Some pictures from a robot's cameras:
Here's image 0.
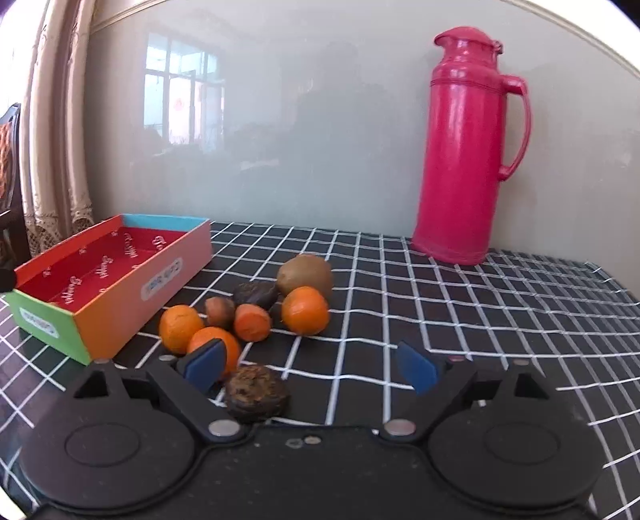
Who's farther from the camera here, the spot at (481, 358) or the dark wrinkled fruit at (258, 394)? The spot at (481, 358), it's more distant.
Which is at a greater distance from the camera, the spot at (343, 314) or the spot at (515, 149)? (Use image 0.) My answer is the spot at (515, 149).
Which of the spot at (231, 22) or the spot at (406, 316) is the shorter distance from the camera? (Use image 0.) The spot at (406, 316) is nearer the lens.
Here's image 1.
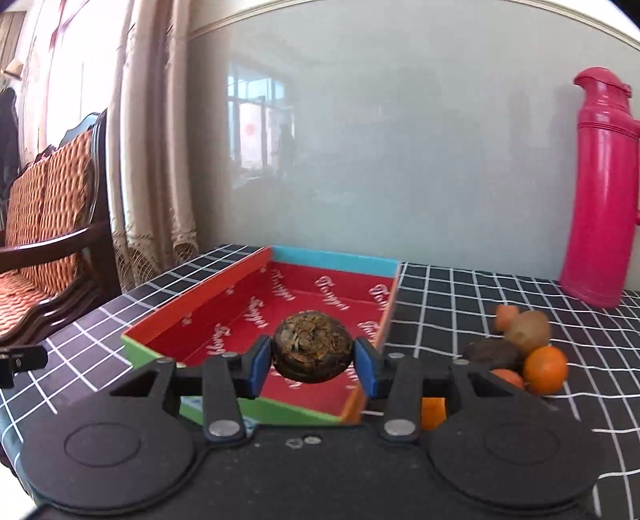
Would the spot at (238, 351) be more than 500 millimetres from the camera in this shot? No.
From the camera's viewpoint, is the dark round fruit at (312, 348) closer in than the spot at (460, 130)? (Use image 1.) Yes.
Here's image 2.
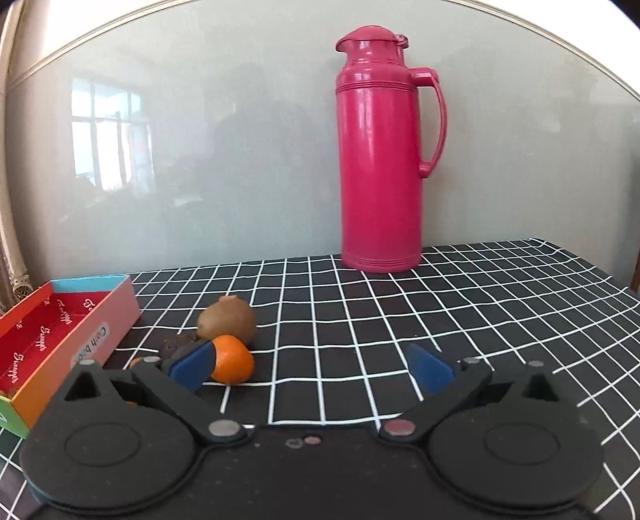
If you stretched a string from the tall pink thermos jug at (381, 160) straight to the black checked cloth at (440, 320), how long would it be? Somewhere around 231 millimetres.
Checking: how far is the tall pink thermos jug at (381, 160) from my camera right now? 390 millimetres.
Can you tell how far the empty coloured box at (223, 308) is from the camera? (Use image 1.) Estimated at 305 millimetres.
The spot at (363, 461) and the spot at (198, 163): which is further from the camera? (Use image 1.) The spot at (198, 163) is further.
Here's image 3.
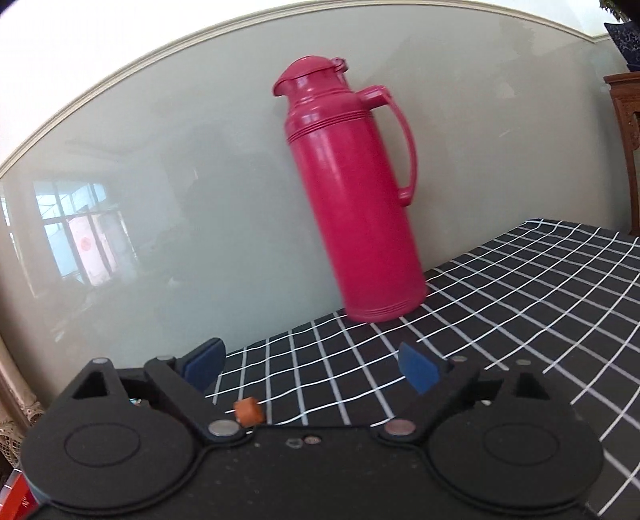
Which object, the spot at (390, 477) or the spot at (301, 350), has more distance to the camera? The spot at (301, 350) is more distant.
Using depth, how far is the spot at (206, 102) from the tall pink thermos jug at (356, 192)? I get 298 millimetres.
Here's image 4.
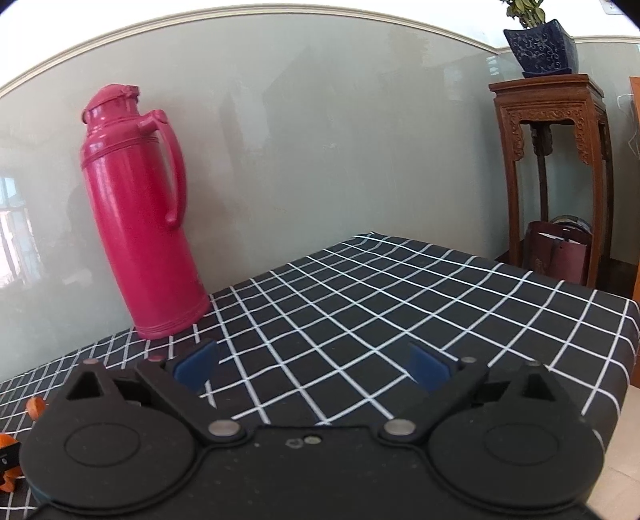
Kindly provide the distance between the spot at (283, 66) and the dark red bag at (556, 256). Somewhere around 795 millimetres.
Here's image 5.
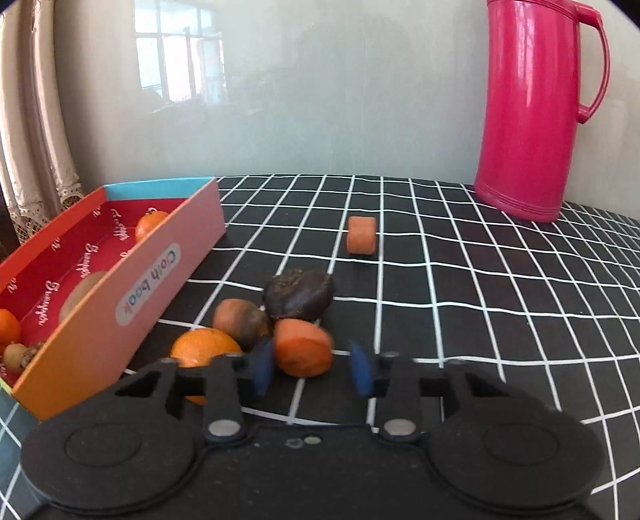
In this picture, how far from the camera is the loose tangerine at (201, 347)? Somewhere near 122 millimetres.
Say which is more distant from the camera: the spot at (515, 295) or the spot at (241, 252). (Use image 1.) The spot at (241, 252) is more distant.
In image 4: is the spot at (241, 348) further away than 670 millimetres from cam No.
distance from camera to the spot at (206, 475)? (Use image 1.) 42 millimetres.
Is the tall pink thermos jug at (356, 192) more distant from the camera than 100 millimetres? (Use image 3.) Yes.
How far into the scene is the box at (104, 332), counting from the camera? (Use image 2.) 258 millimetres or so.
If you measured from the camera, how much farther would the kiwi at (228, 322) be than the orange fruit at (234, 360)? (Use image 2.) My estimate is 34 millimetres.
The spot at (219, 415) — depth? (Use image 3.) Roughly 61 millimetres.
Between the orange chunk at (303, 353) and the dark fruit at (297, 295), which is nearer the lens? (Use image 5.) The orange chunk is closest.
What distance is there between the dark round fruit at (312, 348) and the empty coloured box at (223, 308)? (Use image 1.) 212 millimetres or so.
